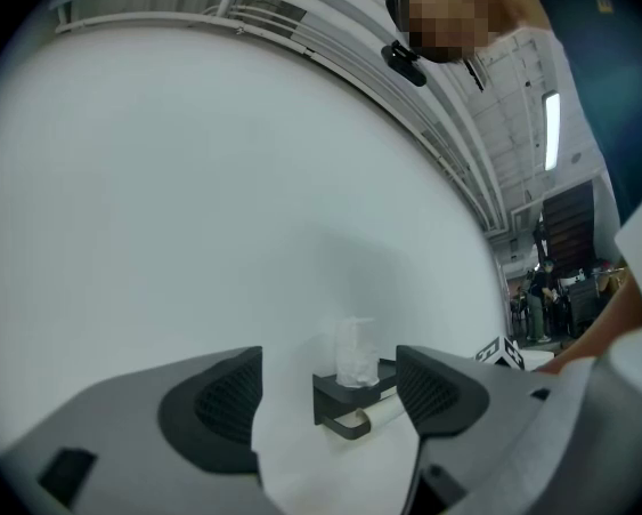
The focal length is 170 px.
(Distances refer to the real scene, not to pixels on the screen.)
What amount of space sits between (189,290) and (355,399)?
0.27 meters

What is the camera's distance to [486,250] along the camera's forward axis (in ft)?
6.33

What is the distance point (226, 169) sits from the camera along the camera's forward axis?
0.940 feet

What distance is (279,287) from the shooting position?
27.8 cm

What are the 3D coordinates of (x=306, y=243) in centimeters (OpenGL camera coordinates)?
(-2.9, 2.7, -33.1)

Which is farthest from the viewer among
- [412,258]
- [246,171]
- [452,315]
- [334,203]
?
[452,315]

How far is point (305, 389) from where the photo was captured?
24.0 centimetres

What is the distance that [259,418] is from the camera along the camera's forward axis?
19.0 cm

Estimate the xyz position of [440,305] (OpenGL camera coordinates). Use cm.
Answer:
(47.5, -18.8, -57.8)

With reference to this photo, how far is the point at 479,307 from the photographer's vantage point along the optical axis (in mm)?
978

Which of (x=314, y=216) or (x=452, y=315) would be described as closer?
(x=314, y=216)

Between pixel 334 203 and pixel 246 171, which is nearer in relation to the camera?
pixel 246 171

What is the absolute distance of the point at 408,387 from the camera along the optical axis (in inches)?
2.54

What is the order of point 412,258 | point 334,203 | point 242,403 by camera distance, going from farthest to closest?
point 412,258
point 334,203
point 242,403

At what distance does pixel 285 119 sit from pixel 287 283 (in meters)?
0.47

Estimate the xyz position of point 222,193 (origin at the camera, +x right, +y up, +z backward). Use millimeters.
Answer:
(-171, 112, -271)

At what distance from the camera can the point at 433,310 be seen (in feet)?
1.76

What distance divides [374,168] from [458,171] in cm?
157.4

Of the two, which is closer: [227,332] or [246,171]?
[227,332]

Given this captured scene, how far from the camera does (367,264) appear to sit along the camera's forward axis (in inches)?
16.08

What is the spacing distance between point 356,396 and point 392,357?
0.749ft

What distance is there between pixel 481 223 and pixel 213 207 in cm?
345.8

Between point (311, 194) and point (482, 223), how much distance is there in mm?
3252
